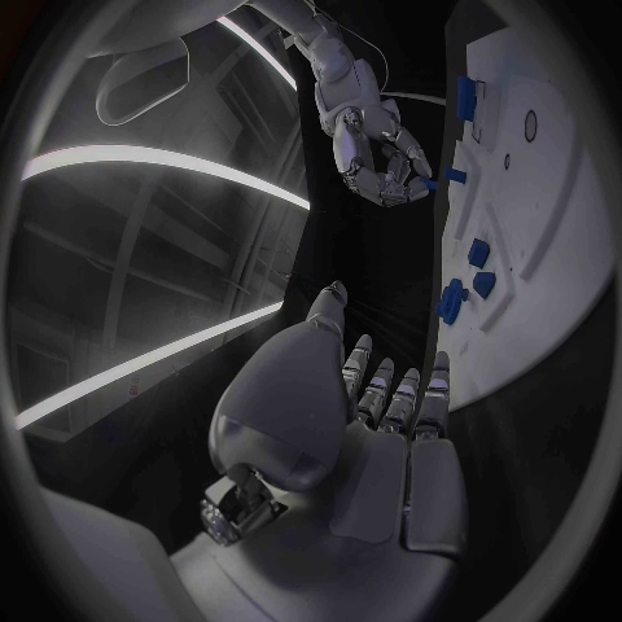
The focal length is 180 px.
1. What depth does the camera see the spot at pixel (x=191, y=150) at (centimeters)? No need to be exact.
About 146 cm.
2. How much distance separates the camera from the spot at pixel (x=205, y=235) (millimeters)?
About 2052 mm.
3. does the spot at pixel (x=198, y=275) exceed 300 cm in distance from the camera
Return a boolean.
False
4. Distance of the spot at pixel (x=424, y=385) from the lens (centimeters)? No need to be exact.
About 30 cm.
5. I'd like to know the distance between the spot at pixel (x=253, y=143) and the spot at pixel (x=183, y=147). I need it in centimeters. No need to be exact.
About 120 cm.
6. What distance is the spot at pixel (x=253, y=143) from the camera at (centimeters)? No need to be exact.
About 223 cm.
